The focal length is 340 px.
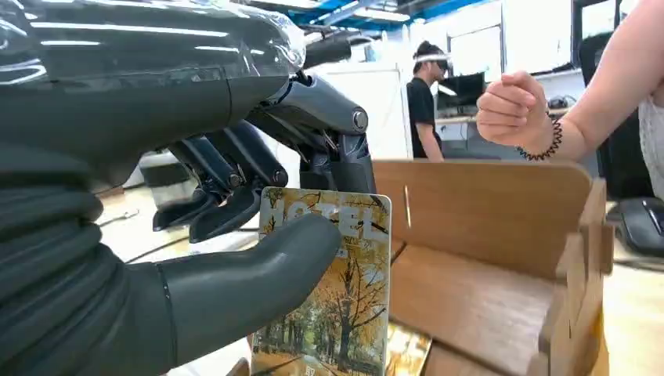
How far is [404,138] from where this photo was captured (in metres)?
0.63

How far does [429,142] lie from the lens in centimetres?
173.7
